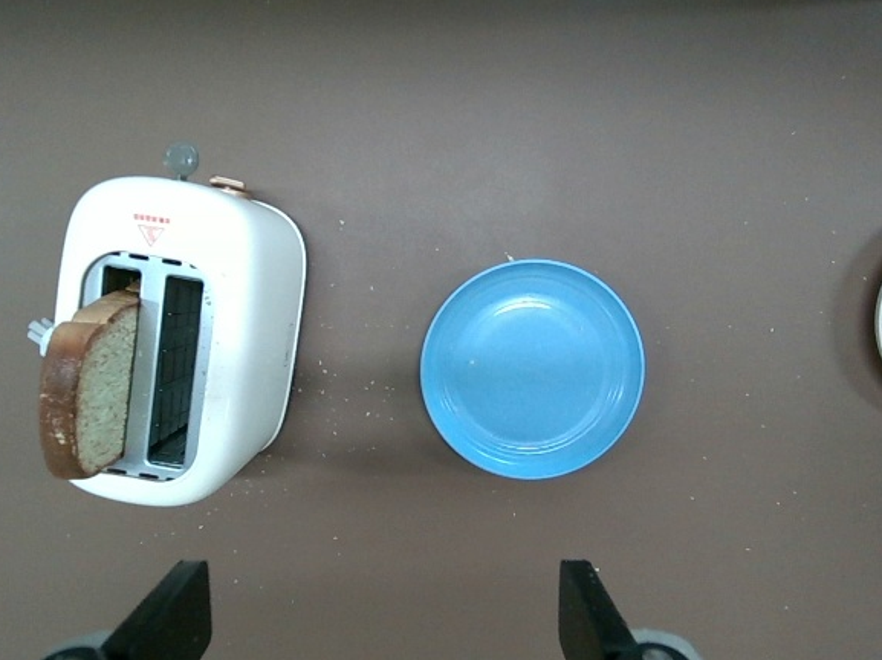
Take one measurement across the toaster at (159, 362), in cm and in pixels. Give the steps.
True span: about 21.9 cm
Edge pixels: (139, 504), (186, 180)
Span in the image = sqrt((186 - 139)^2 + (504 - 180)^2) = 327 px
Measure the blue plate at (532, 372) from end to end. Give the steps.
True span: about 19.8 cm
Edge pixels: (421, 369), (644, 369)
Span in the image = 644 - 421 = 223 px
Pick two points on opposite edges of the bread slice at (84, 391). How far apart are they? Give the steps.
True span: about 10.3 cm
Edge pixels: (75, 477), (94, 302)
Span in the image = sqrt((94 - 75)^2 + (477 - 302)^2) = 176 px
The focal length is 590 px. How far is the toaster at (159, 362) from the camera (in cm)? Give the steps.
Depth = focal length * true span / span in the image = 590 * 21.9 / 327 = 39.5 cm
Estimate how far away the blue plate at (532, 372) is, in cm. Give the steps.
Depth = focal length * true span / span in the image = 590 * 19.8 / 223 = 52.4 cm
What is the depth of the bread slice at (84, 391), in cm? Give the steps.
Depth = focal length * true span / span in the image = 590 * 10.3 / 176 = 34.5 cm
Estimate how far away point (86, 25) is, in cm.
51.3
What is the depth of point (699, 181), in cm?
52.7
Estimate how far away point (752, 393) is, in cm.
55.2
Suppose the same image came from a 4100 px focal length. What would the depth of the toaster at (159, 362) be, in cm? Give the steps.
Depth = focal length * true span / span in the image = 4100 * 21.9 / 327 = 274.6 cm
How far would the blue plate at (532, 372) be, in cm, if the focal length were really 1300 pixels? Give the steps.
Depth = focal length * true span / span in the image = 1300 * 19.8 / 223 = 115.4 cm
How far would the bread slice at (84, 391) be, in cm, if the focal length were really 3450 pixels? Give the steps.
Depth = focal length * true span / span in the image = 3450 * 10.3 / 176 = 201.9 cm
